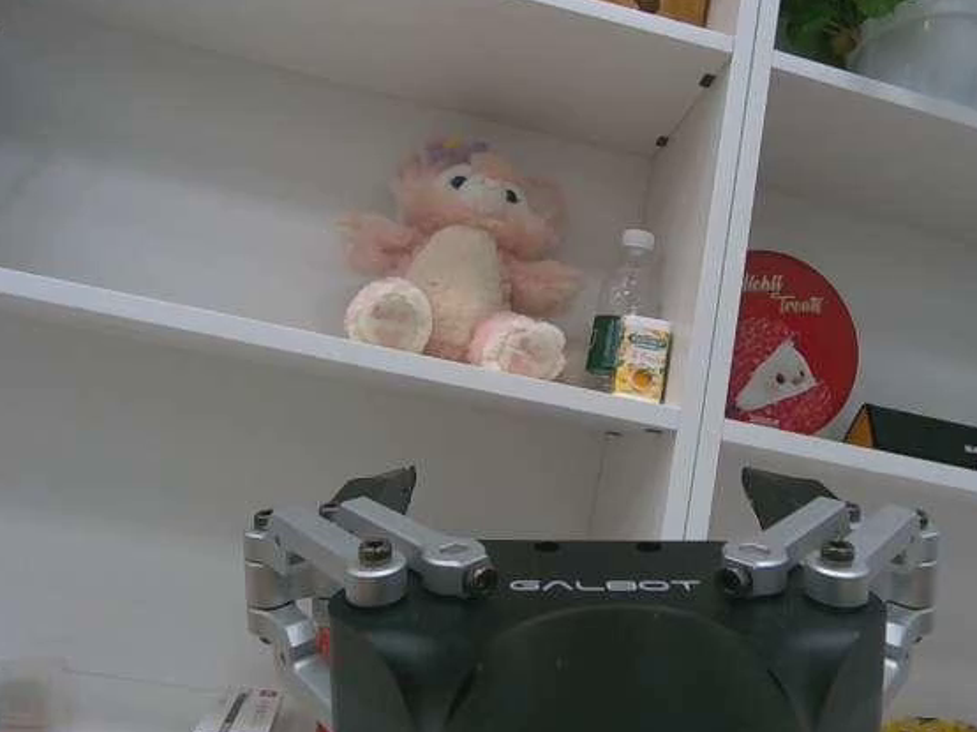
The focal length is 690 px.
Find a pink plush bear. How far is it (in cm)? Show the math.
Position in the image: (462, 291)
Endpoints: (345, 228), (577, 274)
Apparent size = sqrt((577 - 345)**2 + (274 - 228)**2) = 237 px
Physical size ~ 23.5 cm
Depth = focal length * physical size / apparent size = 690 * 23.5 / 237 = 68.4 cm
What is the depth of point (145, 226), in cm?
75.0
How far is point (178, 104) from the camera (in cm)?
77.6
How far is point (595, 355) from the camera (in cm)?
66.8
